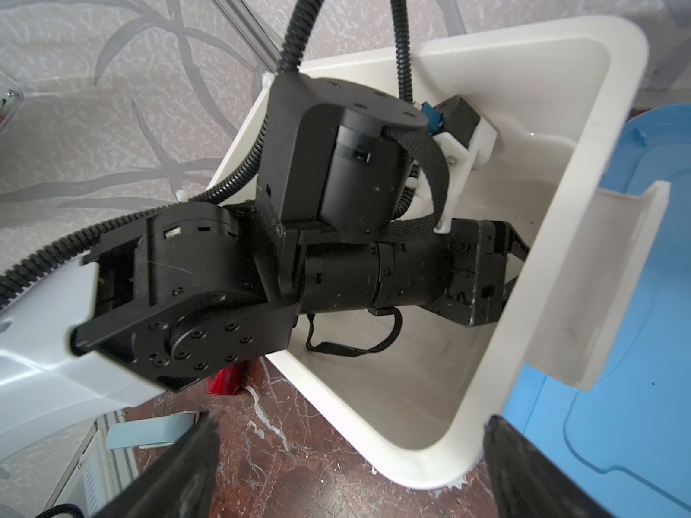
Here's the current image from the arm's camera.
[request] Compute the depth difference, the surface at (x=138, y=89) minus the surface at (x=23, y=386). A rough figure will do.
[reply] About 15 in
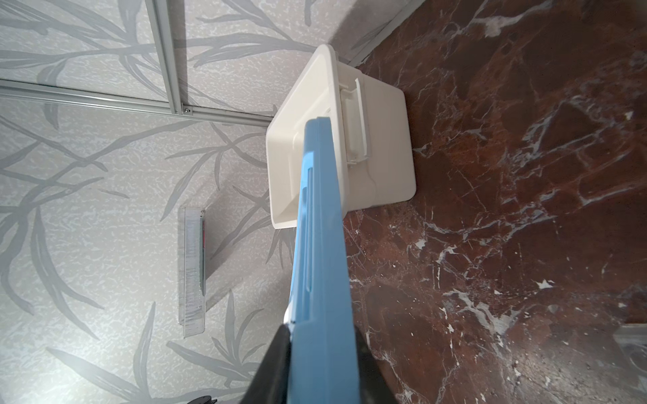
[request] Compute the depth difference, the surface at (x=252, y=230) minus the surface at (x=167, y=70). A rough figure will do.
[reply] About 14 in
